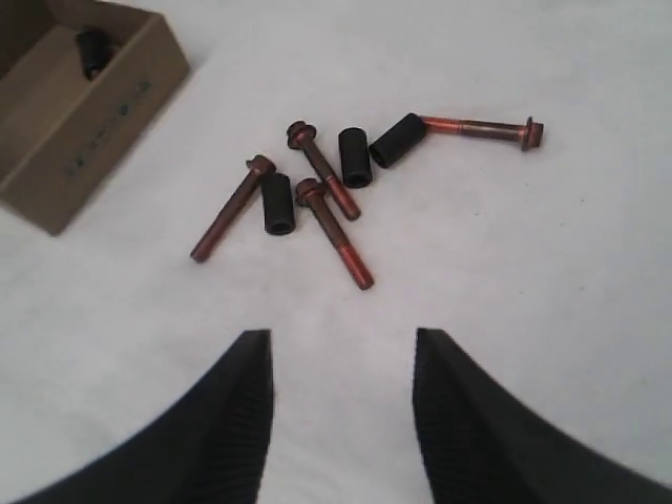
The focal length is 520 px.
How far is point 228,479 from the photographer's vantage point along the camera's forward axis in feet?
0.258

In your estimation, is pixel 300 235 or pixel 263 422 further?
pixel 300 235

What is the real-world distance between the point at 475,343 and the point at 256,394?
0.173 m

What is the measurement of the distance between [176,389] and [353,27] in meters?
0.256

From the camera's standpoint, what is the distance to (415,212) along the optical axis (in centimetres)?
28.7

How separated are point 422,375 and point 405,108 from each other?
23.7 cm

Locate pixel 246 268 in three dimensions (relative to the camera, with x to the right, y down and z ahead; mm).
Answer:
(-51, 21, 289)

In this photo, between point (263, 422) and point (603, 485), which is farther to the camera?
point (263, 422)

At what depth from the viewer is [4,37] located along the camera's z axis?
38.7 centimetres

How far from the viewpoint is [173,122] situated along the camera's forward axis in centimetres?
34.7

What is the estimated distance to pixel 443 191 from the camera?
0.290 m

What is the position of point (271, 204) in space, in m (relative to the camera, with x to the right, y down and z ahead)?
(-0.036, -0.014, 0.288)

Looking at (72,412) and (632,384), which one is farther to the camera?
(72,412)

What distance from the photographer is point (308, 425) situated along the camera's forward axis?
0.246m

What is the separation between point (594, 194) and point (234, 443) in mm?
248

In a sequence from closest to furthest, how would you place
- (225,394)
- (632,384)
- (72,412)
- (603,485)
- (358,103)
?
1. (603,485)
2. (225,394)
3. (632,384)
4. (72,412)
5. (358,103)

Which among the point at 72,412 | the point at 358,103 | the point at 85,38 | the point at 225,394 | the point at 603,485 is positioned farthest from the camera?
the point at 85,38

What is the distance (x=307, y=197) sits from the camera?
0.957ft

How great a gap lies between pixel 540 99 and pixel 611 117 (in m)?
0.039

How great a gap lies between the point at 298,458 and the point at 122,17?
0.301 m

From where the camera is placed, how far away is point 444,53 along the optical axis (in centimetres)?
33.4

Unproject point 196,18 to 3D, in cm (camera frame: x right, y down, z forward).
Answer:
(-10.4, -15.7, 38.8)

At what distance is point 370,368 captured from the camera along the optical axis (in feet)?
0.831
